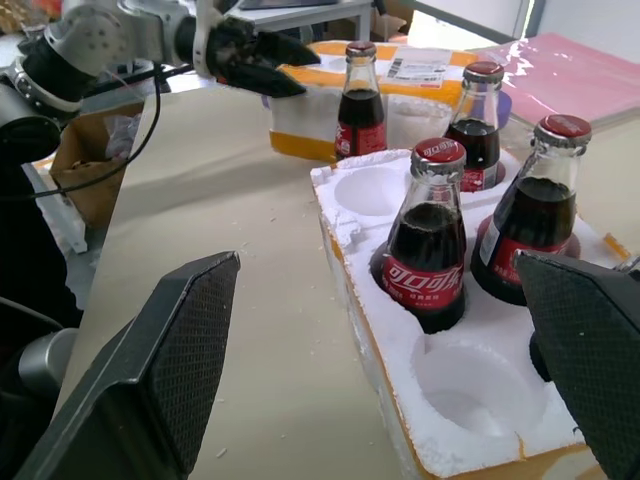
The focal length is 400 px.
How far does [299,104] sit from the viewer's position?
479 mm

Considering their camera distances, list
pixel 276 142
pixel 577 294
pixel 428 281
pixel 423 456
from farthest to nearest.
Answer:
pixel 276 142 → pixel 428 281 → pixel 423 456 → pixel 577 294

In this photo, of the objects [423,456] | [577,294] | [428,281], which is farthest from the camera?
[428,281]

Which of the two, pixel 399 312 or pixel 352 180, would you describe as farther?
pixel 352 180

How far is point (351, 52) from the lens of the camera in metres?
0.373

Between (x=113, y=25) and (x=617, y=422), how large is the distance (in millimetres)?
464

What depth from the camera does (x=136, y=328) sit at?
6.5 cm

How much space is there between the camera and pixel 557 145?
8.39 inches

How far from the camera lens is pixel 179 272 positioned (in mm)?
82

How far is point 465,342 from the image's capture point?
24.9cm

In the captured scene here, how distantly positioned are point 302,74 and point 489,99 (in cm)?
25.7

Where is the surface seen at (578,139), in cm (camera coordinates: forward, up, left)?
(20.9, 5.4, -14.0)

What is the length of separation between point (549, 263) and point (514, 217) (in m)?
0.169

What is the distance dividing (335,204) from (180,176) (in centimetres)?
31.9

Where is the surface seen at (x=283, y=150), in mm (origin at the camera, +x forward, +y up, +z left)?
(552, 125, 46)

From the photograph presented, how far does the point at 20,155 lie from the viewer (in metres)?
0.411

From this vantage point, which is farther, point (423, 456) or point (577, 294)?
point (423, 456)

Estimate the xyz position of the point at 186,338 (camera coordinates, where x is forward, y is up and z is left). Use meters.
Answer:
(0.068, -0.017, 0.022)

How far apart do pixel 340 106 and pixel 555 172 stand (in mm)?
233

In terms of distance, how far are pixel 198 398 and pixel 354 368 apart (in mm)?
264

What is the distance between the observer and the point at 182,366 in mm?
66

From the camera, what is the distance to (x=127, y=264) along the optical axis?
17.07 inches

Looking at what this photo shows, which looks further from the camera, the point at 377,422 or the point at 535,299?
the point at 377,422
